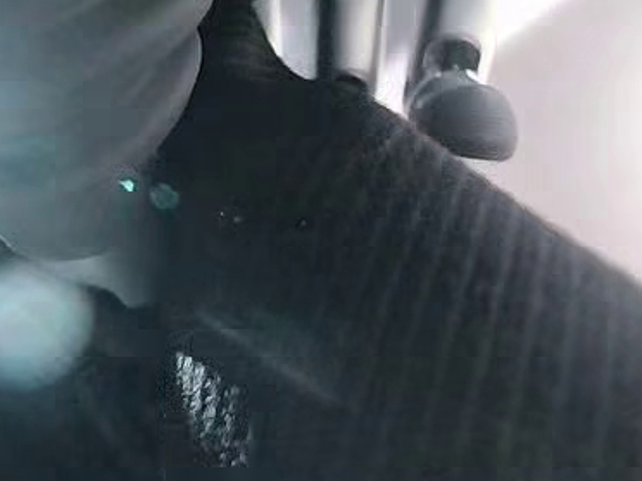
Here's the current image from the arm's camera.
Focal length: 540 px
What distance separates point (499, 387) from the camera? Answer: About 6.4 cm
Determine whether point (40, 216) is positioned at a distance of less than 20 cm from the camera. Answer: Yes
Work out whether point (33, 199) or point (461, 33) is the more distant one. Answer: Point (461, 33)
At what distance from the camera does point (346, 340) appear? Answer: About 6.7 cm
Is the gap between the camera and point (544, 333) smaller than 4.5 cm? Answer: No
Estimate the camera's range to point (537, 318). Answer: About 7.0 cm
